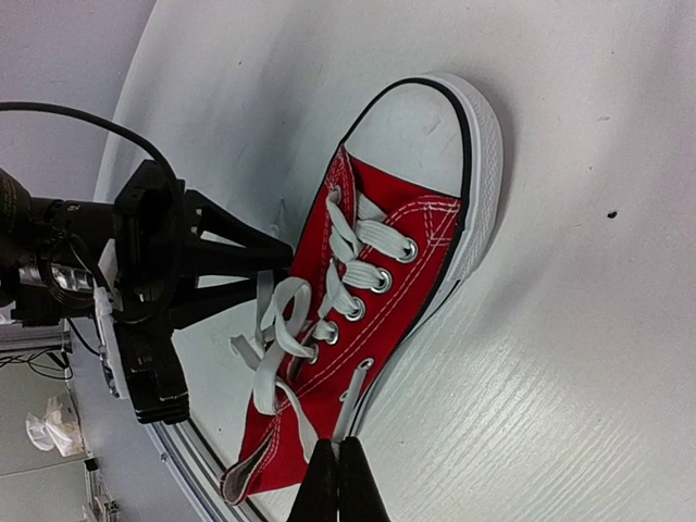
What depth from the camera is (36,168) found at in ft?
1.511

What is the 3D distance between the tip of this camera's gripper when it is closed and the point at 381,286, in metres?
0.069

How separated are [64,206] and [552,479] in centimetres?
30.4

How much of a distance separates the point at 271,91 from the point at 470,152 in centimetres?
18.4

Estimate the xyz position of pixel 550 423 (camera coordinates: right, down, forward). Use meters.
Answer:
(0.099, 0.076, 0.146)

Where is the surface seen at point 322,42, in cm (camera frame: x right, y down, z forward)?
(-1.2, -15.2, 22.9)

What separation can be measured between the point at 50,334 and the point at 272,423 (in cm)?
73.5

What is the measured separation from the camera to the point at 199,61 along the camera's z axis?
0.332 m

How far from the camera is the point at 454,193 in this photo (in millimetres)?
137

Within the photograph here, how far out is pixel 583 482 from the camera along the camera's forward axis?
0.132 meters

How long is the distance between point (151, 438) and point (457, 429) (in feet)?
1.217

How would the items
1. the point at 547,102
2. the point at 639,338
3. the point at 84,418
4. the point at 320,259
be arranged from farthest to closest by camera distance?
the point at 84,418 > the point at 320,259 > the point at 547,102 > the point at 639,338

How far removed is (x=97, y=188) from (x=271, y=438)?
0.574 meters

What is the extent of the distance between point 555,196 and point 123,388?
19.8 cm

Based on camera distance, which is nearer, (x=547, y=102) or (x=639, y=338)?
(x=639, y=338)

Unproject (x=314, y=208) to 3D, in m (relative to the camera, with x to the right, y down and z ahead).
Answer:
(-0.013, -0.028, 0.195)

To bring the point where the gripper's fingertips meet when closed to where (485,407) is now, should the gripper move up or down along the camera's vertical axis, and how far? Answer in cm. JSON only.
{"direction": "down", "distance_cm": 2.1}

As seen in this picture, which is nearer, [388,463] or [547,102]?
[547,102]

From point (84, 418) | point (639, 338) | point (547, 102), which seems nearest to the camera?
point (639, 338)

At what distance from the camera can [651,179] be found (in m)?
0.118

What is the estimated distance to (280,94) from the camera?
0.254 metres

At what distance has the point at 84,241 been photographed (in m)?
0.175

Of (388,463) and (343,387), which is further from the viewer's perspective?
(388,463)

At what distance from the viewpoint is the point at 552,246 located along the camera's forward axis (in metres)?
0.148

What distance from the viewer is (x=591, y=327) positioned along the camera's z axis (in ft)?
0.448

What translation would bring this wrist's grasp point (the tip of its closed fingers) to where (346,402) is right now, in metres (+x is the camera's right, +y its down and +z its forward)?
(0.001, 0.014, 0.072)

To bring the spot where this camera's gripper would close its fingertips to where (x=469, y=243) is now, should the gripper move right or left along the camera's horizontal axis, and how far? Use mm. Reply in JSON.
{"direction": "right", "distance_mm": 50}
